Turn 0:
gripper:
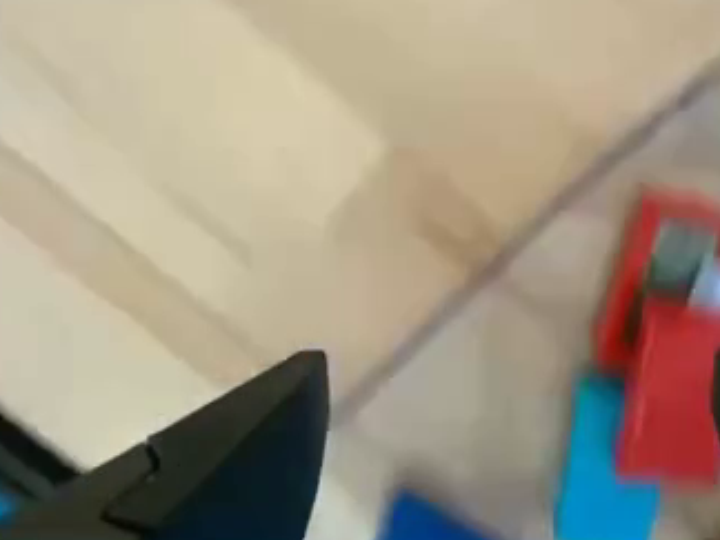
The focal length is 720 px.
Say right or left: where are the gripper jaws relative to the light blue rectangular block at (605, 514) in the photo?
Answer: Left
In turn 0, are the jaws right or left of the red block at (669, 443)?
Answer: Left
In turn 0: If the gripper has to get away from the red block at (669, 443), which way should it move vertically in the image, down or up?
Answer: Up
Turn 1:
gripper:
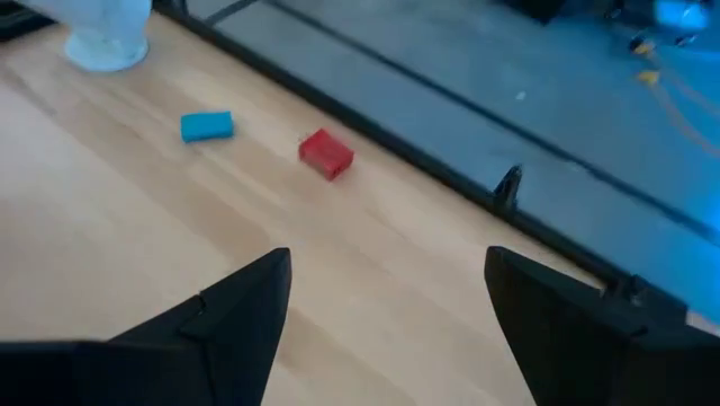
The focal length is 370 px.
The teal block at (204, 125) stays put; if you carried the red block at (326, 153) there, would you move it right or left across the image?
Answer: Left
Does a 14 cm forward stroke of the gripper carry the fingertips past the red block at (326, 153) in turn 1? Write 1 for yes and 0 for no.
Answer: 0
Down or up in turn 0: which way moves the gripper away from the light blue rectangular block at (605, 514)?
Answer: Up
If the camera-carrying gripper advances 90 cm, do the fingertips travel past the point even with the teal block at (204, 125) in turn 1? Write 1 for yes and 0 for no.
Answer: 1
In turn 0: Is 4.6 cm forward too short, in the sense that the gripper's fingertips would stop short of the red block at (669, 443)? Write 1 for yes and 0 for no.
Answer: 1
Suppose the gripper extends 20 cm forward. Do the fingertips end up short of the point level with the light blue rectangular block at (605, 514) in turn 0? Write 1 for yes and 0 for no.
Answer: 0
